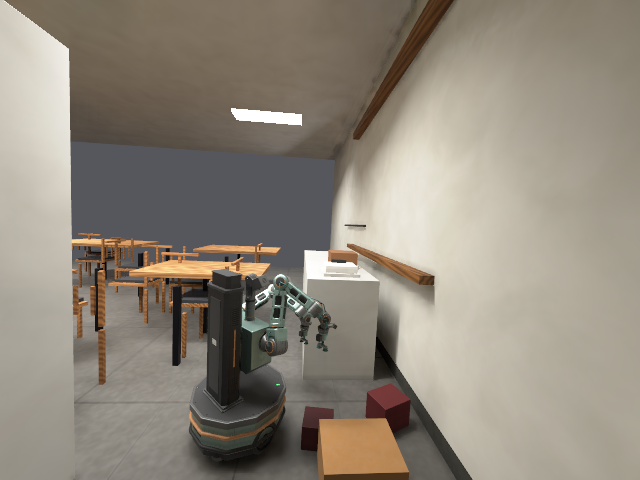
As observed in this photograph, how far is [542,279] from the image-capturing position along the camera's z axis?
866 mm

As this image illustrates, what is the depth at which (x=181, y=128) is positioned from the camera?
203.28 inches

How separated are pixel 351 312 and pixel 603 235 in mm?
1551

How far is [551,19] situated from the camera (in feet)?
2.876

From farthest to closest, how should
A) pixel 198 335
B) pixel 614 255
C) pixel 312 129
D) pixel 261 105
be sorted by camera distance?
1. pixel 312 129
2. pixel 261 105
3. pixel 198 335
4. pixel 614 255

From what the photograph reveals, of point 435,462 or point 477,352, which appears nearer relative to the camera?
point 477,352

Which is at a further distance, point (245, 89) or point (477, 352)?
point (245, 89)

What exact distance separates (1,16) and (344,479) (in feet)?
7.103

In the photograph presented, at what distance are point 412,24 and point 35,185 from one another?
2748mm

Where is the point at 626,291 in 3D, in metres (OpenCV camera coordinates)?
(0.811, 0.136, 0.643)

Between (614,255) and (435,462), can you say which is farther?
(435,462)

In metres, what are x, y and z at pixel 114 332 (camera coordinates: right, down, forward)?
(-2.252, 1.014, 2.662)

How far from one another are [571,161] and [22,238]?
1.959 metres

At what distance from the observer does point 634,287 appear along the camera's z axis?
0.628 meters

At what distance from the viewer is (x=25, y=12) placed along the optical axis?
233.3cm

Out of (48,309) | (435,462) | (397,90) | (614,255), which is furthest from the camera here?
(397,90)

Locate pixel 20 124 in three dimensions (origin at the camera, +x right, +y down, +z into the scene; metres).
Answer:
(-1.100, -0.424, 0.892)

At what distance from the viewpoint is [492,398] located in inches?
41.77

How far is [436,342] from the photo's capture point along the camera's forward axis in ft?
4.938

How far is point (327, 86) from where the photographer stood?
10.902 ft

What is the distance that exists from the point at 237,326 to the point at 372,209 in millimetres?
2183

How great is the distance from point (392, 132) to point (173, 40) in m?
2.536

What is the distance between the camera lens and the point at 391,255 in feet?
7.599
